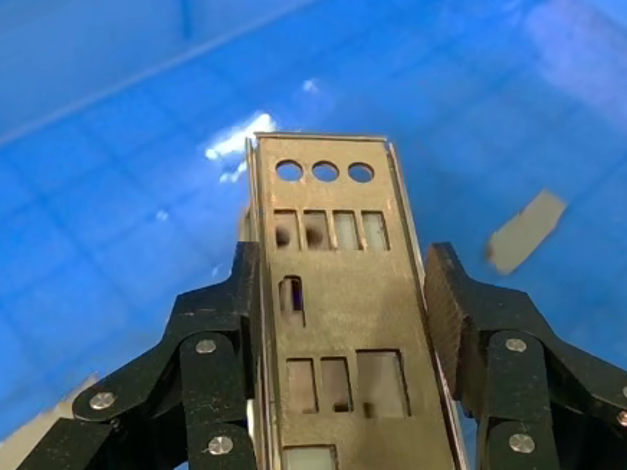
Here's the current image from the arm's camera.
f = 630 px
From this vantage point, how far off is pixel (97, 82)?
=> 29.3 cm
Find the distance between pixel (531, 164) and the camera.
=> 29.5 cm
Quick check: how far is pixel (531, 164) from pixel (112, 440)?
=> 24.5 cm
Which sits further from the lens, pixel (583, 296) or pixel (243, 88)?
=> pixel (243, 88)
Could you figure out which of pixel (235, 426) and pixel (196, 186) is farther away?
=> pixel (196, 186)
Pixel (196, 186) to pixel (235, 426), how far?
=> 18.5 cm
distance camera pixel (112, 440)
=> 10.1 cm
